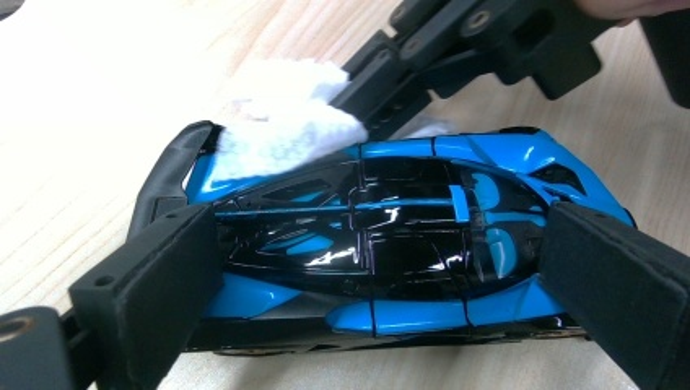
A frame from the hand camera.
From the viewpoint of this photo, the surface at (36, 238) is 128 mm away.
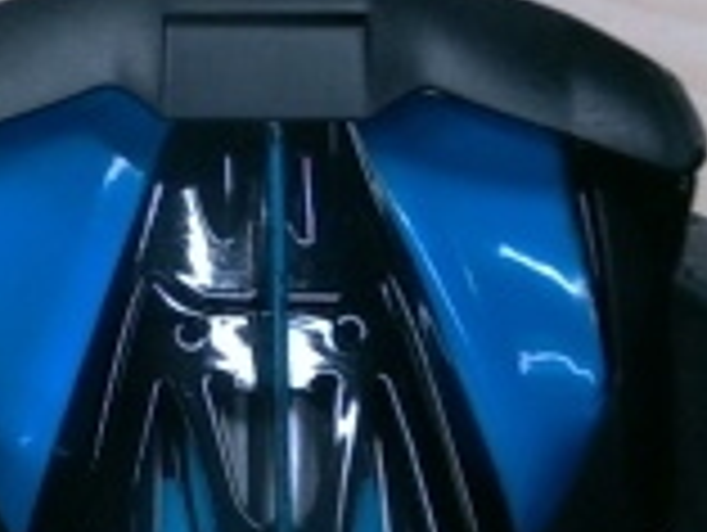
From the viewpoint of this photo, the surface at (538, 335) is 78 mm away.
